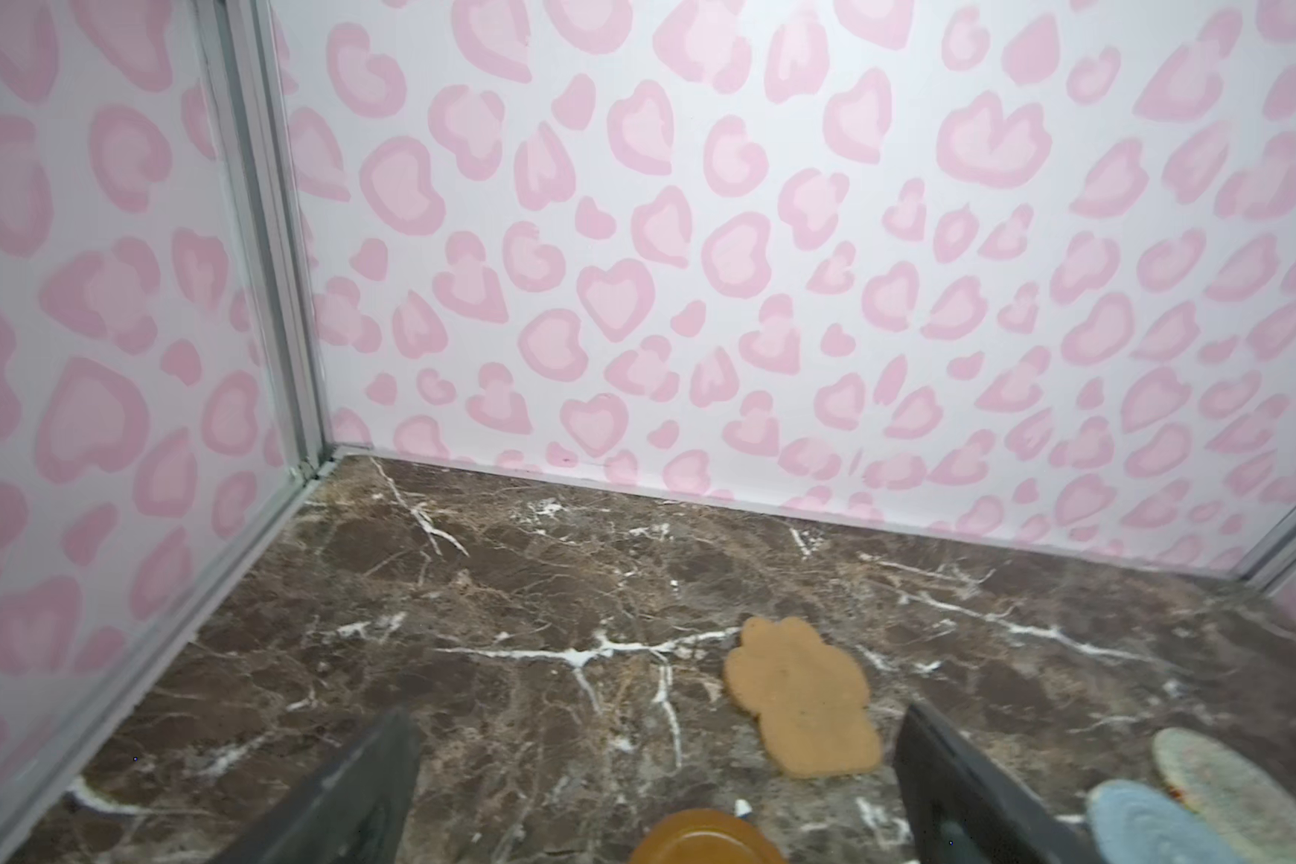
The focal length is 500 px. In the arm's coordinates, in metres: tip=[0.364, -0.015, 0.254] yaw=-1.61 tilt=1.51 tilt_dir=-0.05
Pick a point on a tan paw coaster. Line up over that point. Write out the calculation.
Tan paw coaster: pixel (791, 677)
Going straight down, the gripper lands: below the picture
Error right in the picture ≈ 0.168 m
Error up in the picture ≈ 0.194 m
Picture right, in the arm's axes = (cos(yaw), sin(yaw)) = (cos(-1.61), sin(-1.61)) = (-0.039, -0.999)
Picture up, in the arm's axes = (-sin(yaw), cos(yaw)) = (0.999, -0.039)
Move = error right · picture right + error up · picture up = 0.168 · (-0.039, -0.999) + 0.194 · (0.999, -0.039) = (0.187, -0.175) m
New position = tip + move = (0.364, -0.015) + (0.187, -0.175) = (0.551, -0.190) m
Distance to move = √(0.187² + (-0.175)²) = 0.256 m
Lined up already (within 0.02 m)? 0.256 ≥ 0.02, so no
